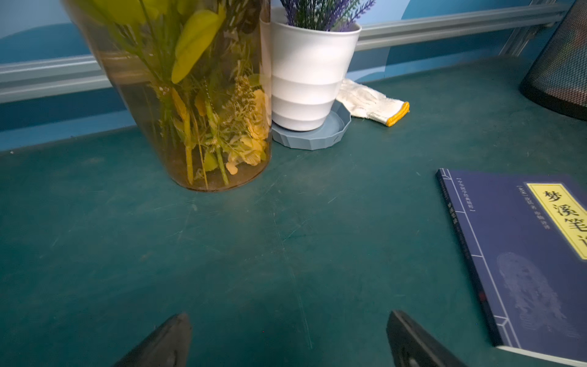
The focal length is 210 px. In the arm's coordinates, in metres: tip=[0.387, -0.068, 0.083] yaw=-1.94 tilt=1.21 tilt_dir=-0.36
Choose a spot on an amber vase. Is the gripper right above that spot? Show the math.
Amber vase: at (182, 54)
Where the gripper would land: (291, 336)
Offset right in the image: about -0.073 m
Offset up in the image: about 0.130 m
Image right, in the arm's axes = (cos(yaw), sin(yaw)) = (cos(-1.94), sin(-1.94)) = (-0.361, -0.933)
Image up, in the arm's axes = (-sin(yaw), cos(yaw)) = (0.933, -0.361)
Move = offset right * image right + offset up * image up = -0.073 * (-0.361, -0.933) + 0.130 * (0.933, -0.361) = (0.148, 0.021) m
Goal = tip + move = (0.387, -0.068) + (0.148, 0.021) = (0.535, -0.047) m
Distance to move = sqrt(0.148^2 + 0.021^2) = 0.149 m
Lined up (within 0.02 m)? 0.149 >= 0.02, so no
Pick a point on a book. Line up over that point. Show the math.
Book: at (518, 218)
Where the gripper would land: (291, 336)
Offset right in the image: about 0.232 m
Offset up in the image: about 0.094 m
Image right, in the arm's axes = (cos(yaw), sin(yaw)) = (cos(-1.94), sin(-1.94)) = (-0.361, -0.933)
Image up, in the arm's axes = (-sin(yaw), cos(yaw)) = (0.933, -0.361)
Move = offset right * image right + offset up * image up = 0.232 * (-0.361, -0.933) + 0.094 * (0.933, -0.361) = (0.004, -0.250) m
Goal = tip + move = (0.387, -0.068) + (0.004, -0.250) = (0.391, -0.318) m
Distance to move = sqrt(0.004^2 + (-0.250)^2) = 0.250 m
Lined up before moving (within 0.02 m)? 0.250 >= 0.02, so no
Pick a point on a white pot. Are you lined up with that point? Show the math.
White pot: at (312, 55)
Where the gripper would land: (291, 336)
Offset right in the image: about 0.024 m
Offset up in the image: about 0.216 m
Image right, in the arm's axes = (cos(yaw), sin(yaw)) = (cos(-1.94), sin(-1.94)) = (-0.361, -0.933)
Image up, in the arm's axes = (-sin(yaw), cos(yaw)) = (0.933, -0.361)
Move = offset right * image right + offset up * image up = 0.024 * (-0.361, -0.933) + 0.216 * (0.933, -0.361) = (0.193, -0.100) m
Goal = tip + move = (0.387, -0.068) + (0.193, -0.100) = (0.580, -0.168) m
Distance to move = sqrt(0.193^2 + (-0.100)^2) = 0.217 m
Lined up (within 0.02 m)? 0.217 >= 0.02, so no
